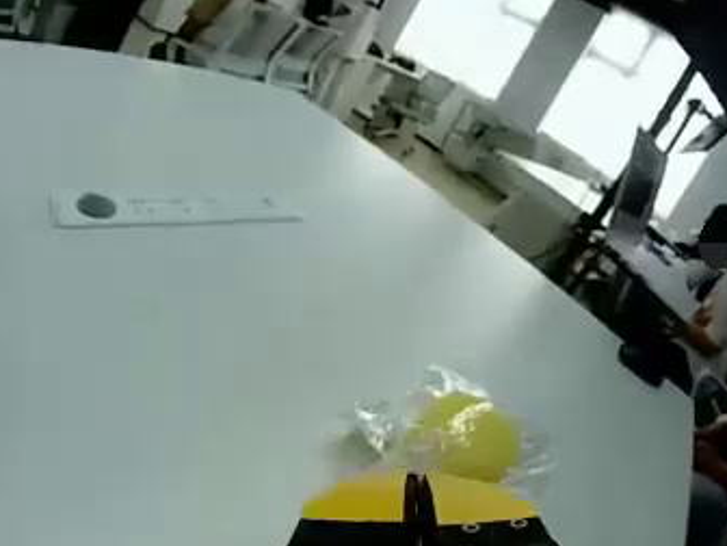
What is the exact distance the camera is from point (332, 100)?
12.374ft

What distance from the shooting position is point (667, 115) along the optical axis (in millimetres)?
844

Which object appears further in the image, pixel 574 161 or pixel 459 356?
pixel 574 161

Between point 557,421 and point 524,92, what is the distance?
16.301 feet

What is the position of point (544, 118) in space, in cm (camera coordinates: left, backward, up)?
(-195.4, -453.8, 170.2)

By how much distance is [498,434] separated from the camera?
309 mm

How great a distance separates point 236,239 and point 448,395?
0.26m

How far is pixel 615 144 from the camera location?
4161mm

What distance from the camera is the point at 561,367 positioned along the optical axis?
538mm

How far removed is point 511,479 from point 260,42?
2.40 metres

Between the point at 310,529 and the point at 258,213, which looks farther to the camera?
the point at 258,213

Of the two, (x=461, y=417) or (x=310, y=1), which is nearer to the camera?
(x=461, y=417)

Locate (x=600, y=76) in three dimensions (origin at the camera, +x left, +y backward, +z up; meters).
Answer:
(-2.525, -4.155, 2.133)

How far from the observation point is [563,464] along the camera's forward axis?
37.2cm

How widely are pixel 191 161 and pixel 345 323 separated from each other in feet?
1.00

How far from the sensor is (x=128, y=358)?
271 millimetres

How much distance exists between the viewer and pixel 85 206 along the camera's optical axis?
0.37 metres

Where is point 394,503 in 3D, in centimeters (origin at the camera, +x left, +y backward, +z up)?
(-0.5, -8.7, -4.8)

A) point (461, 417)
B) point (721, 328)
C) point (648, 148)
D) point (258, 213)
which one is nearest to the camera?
point (461, 417)

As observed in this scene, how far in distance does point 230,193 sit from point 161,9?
18.062 feet

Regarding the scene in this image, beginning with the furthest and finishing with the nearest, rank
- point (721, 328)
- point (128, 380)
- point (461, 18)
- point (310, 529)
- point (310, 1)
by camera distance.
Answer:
point (461, 18)
point (310, 1)
point (721, 328)
point (128, 380)
point (310, 529)

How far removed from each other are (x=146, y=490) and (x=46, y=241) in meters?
0.22

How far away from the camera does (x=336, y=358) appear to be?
372mm
